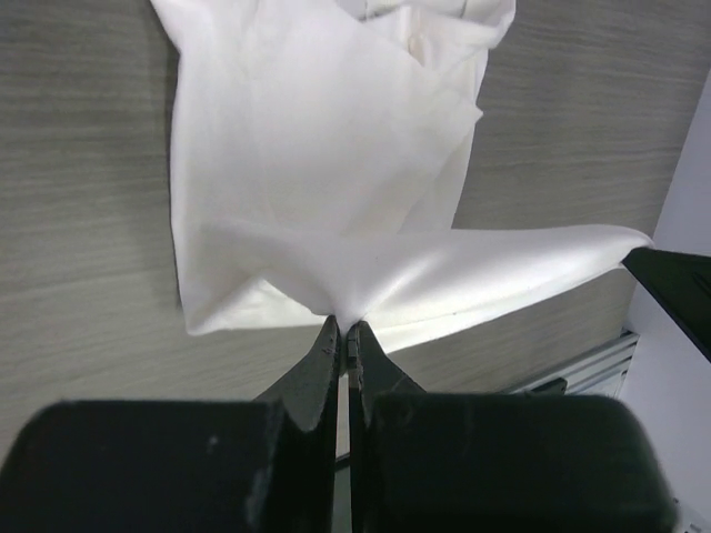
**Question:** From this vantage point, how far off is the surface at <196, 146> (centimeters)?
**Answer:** approx. 26.3 cm

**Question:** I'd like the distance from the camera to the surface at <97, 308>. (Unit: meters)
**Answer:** approx. 0.265 m

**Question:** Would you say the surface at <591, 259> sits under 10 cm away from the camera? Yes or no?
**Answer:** no

